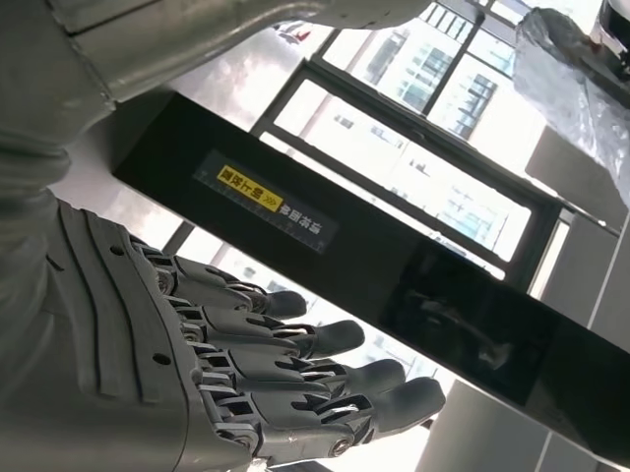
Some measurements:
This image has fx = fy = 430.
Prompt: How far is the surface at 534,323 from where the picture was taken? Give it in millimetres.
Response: 541 millimetres.

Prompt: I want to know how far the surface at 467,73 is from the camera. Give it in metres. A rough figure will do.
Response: 2.90 metres.

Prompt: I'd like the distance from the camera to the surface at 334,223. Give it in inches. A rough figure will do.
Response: 22 inches.

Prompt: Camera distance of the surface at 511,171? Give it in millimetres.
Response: 2614 millimetres.

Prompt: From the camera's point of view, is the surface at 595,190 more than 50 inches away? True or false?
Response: True.

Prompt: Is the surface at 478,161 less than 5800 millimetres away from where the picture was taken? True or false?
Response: True.

